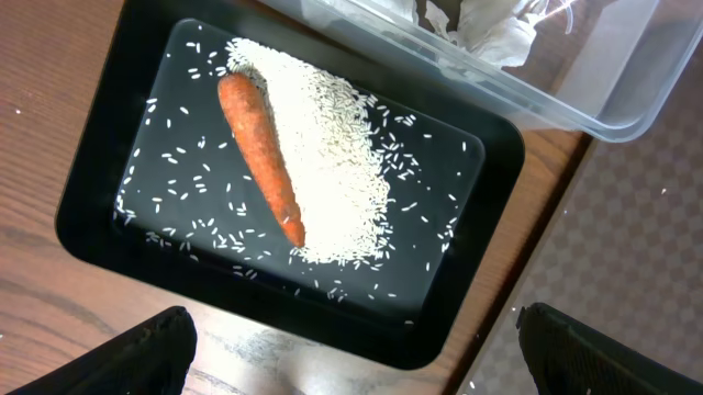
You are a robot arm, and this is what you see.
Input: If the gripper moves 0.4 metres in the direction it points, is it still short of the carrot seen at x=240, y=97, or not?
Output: no
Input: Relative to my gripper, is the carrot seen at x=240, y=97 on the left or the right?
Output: left
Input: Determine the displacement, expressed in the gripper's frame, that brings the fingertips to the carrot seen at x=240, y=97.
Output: left 0.075 metres, then up 0.029 metres, then forward 0.169 metres
